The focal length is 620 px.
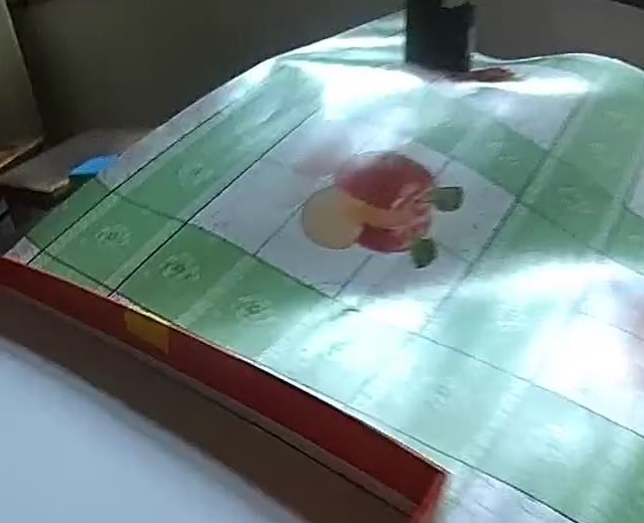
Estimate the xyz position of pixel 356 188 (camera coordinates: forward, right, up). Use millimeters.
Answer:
(362, 21, 43)

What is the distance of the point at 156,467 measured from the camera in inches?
8.20

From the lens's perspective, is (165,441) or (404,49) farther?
(404,49)

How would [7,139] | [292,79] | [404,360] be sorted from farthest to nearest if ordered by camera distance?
[7,139], [292,79], [404,360]

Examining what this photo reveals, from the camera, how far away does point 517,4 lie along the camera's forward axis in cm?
118.7

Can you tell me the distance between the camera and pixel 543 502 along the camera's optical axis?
20.5 cm

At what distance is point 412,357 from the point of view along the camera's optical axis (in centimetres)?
27.3

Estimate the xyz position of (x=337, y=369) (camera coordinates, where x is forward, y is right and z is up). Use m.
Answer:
(0.267, 0.007, -0.046)

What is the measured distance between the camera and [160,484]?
20.2 cm

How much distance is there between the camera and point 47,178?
126.4 centimetres

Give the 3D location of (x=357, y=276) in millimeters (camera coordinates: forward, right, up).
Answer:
(322, 18, -7)

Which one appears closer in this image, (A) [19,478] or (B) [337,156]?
(A) [19,478]

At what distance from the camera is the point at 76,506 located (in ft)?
0.630

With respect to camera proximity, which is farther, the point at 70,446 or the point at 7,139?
the point at 7,139

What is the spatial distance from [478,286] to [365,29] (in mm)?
336

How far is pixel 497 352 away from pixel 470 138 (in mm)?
173

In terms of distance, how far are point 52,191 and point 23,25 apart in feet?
3.222

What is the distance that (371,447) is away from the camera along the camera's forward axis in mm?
195

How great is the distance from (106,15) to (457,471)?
1.791 meters

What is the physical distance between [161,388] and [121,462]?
40 mm

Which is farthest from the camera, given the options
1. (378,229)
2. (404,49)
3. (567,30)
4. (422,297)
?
(567,30)

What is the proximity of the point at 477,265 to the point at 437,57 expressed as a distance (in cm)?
23.3

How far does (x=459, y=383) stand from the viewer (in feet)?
0.847
